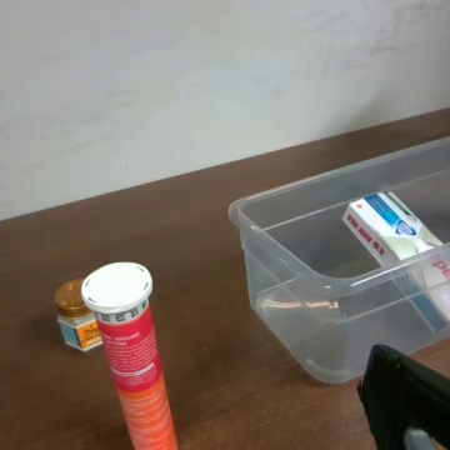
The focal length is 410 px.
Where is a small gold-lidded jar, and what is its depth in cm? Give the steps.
Pixel: (76, 318)
Opposite edges: (64, 284), (87, 351)
Apparent size = √((87 − 64)² + (351 − 284)²) = 71 px
True size ≈ 6.0 cm
Depth = focal length × true size / apparent size = 410 × 6.0 / 71 = 34.6 cm
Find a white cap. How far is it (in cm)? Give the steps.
Pixel: (118, 285)
Opposite edges: (81, 288), (151, 288)
Apparent size = 151 − 81 = 70 px
True size ≈ 3.3 cm
Depth = focal length × true size / apparent size = 410 × 3.3 / 70 = 19.3 cm
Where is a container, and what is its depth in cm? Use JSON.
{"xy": [329, 300], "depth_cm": 24.2}
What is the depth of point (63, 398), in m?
0.309
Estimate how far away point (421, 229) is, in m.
0.330
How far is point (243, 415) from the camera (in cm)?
27.5
